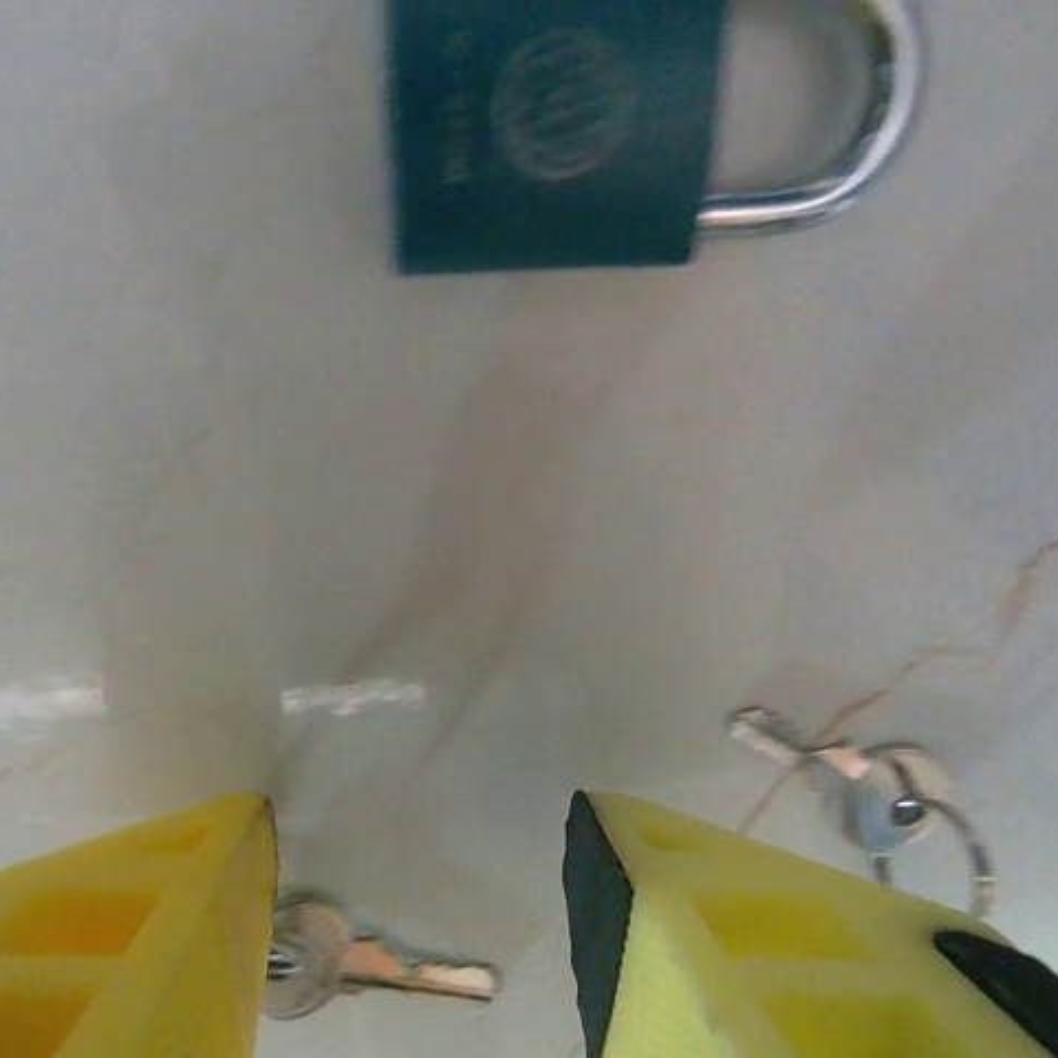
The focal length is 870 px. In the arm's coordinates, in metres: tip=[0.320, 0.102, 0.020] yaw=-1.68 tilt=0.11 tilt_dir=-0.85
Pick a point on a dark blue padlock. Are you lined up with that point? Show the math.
Dark blue padlock: at (556, 128)
Spot straight below the gripper: (422, 800)
Error right in the picture ~ 0.008 m
Error up in the picture ~ 0.069 m
Picture right, in the arm's axes = (cos(yaw), sin(yaw)) = (cos(-1.68), sin(-1.68)) = (-0.109, -0.994)
Picture up, in the arm's axes = (-sin(yaw), cos(yaw)) = (0.994, -0.109)
Move = error right * picture right + error up * picture up = 0.008 * (-0.109, -0.994) + 0.069 * (0.994, -0.109) = (0.068, -0.015) m
Target = tip + move = (0.320, 0.102) + (0.068, -0.015) = (0.388, 0.087) m
Distance to move = sqrt(0.068**2 + (-0.015)**2) = 0.070 m
Lined up (within 0.02 m)? 0.070 >= 0.02, so no
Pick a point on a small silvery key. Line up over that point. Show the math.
Small silvery key: at (375, 966)
Spot straight below the gripper: (422, 800)
Error right in the picture ~ -0.006 m
Error up in the picture ~ -0.027 m
Picture right, in the arm's axes = (cos(yaw), sin(yaw)) = (cos(-1.68), sin(-1.68)) = (-0.109, -0.994)
Picture up, in the arm's axes = (-sin(yaw), cos(yaw)) = (0.994, -0.109)
Move = error right * picture right + error up * picture up = -0.006 * (-0.109, -0.994) + (-0.027) * (0.994, -0.109) = (-0.026, 0.009) m
Target = tip + move = (0.320, 0.102) + (-0.026, 0.009) = (0.294, 0.111) m
Distance to move = sqrt((-0.026)**2 + 0.009**2) = 0.028 m
Already lined up (within 0.02 m)? 0.028 >= 0.02, so no
